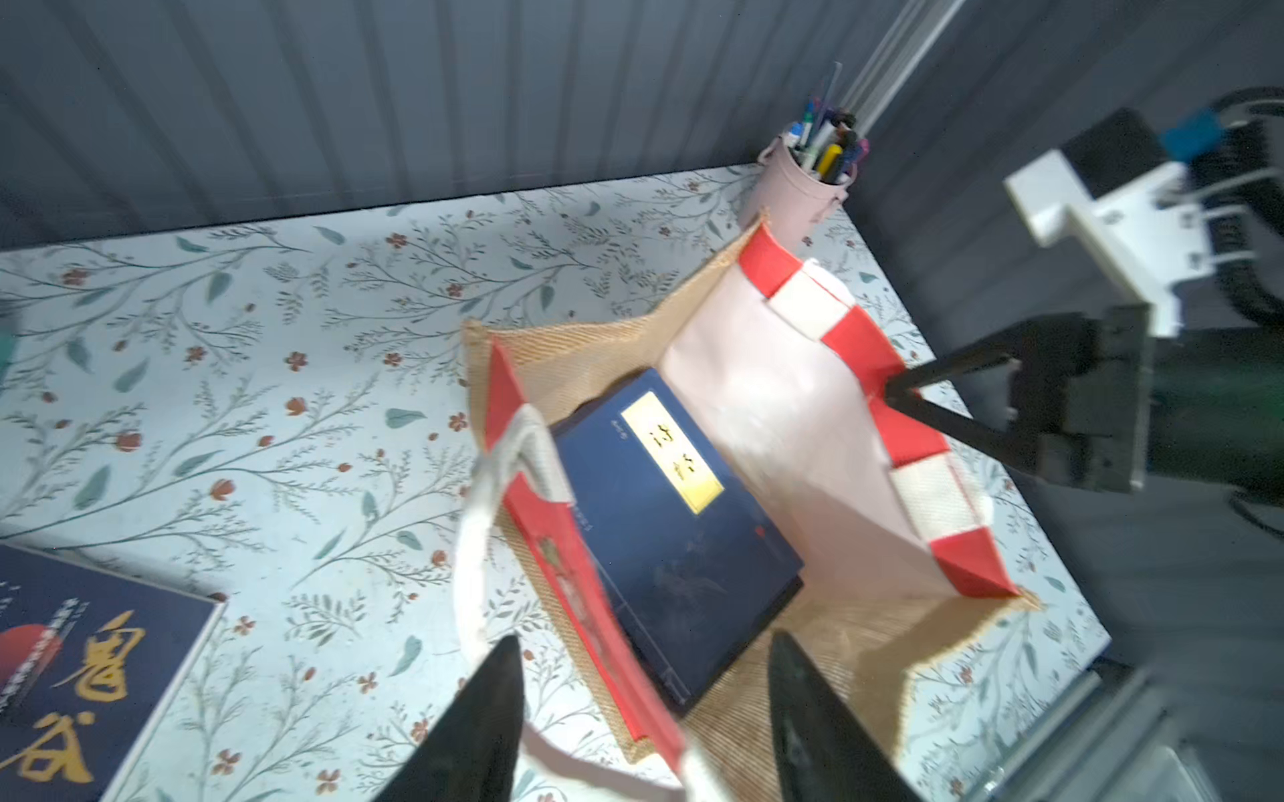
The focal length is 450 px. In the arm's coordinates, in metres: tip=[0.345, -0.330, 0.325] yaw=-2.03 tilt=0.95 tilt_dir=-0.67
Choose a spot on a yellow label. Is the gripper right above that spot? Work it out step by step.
Yellow label: at (673, 454)
Where the gripper would land: (534, 636)
Offset right in the image ≈ 0.084 m
Offset up in the image ≈ 0.116 m
Image right, in the arm's axes = (cos(yaw), sin(yaw)) = (cos(-2.03), sin(-2.03)) = (-0.443, -0.896)
Image up, in the arm's axes = (-sin(yaw), cos(yaw)) = (0.896, -0.443)
Move = offset right × image right + offset up × image up = 0.084 × (-0.443, -0.896) + 0.116 × (0.896, -0.443) = (0.067, -0.127) m
Goal = tip + move = (0.345, -0.330) + (0.067, -0.127) = (0.412, -0.457) m
Length of the move = √(0.067² + (-0.127)²) = 0.144 m
Lined up (within 0.02 m)? 0.144 ≥ 0.02, so no
